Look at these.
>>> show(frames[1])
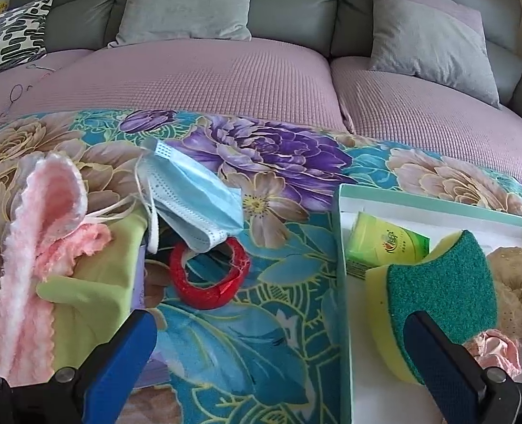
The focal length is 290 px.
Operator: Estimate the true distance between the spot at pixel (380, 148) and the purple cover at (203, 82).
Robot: Looks like 29.7 cm.
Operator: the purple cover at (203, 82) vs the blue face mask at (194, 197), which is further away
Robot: The farther one is the purple cover.
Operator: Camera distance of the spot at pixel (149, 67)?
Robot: 49.7 cm from the camera.
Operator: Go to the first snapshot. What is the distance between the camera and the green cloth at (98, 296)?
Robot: Close to 14.7 cm.
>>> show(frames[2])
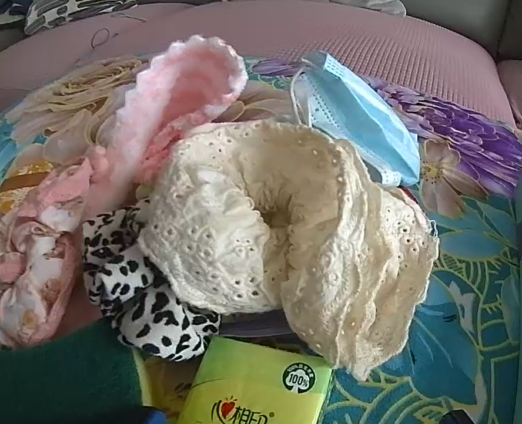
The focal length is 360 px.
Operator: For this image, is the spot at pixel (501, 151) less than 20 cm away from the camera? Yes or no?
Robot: no
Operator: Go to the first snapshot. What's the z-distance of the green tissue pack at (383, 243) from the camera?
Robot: Around 19.5 cm.
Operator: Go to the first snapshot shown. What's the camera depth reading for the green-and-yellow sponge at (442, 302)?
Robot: Estimated at 14.1 cm.
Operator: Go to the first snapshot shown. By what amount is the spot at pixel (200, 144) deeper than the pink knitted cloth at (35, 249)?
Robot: The spot at pixel (200, 144) is 16.1 cm farther back.
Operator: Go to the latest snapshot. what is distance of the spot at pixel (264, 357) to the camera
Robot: Approximately 11.6 cm.
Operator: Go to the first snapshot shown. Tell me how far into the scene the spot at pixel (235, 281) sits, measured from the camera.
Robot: It's 18.3 cm away.
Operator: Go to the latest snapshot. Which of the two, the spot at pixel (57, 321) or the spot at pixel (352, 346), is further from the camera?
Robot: Looks like the spot at pixel (57, 321).
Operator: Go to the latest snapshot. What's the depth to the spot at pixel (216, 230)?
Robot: 10.9 cm or so.
